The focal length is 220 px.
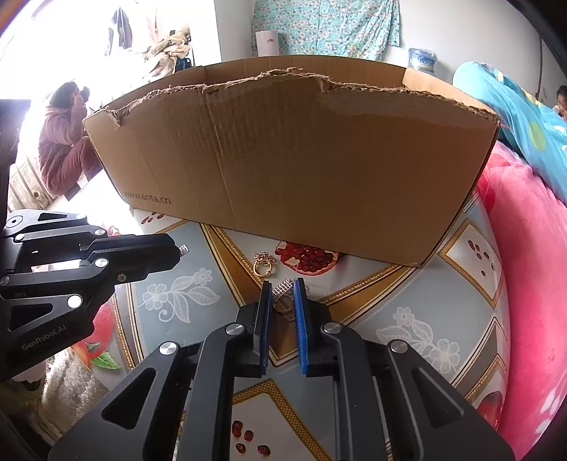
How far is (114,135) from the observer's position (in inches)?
4.74

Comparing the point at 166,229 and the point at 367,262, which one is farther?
the point at 166,229

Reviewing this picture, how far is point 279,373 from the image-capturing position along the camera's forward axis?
0.099 meters

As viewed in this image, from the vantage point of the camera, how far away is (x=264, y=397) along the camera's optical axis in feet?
0.295

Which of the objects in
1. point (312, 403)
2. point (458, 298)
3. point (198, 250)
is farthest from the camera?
point (198, 250)

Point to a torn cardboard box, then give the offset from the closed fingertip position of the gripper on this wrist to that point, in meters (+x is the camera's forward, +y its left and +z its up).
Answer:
(301, 159), offset (-0.029, -0.009, 0.072)

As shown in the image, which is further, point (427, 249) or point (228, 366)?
point (427, 249)

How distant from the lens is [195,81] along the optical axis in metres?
0.246

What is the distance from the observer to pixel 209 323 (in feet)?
0.391

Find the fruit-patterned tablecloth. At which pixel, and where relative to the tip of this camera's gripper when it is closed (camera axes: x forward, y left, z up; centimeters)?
(407, 301), offset (-1.2, -8.0, -0.7)

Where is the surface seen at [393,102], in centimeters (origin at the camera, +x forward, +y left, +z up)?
(6.4, -4.3, 5.1)

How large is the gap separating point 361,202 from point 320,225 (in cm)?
3.2

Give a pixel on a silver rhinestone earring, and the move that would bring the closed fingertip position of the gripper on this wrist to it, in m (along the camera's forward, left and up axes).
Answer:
(283, 286), offset (0.005, -0.001, 0.004)

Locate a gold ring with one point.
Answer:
[263, 266]

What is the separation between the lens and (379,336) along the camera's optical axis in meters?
0.107

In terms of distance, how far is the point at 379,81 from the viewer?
20.5cm

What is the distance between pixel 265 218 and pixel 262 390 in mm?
105

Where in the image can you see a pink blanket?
(524,266)

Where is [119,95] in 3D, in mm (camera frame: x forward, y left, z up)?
(1603, 1859, 1603)

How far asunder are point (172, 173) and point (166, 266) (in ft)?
0.217

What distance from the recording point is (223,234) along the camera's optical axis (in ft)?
0.546

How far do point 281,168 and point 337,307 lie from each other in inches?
3.37
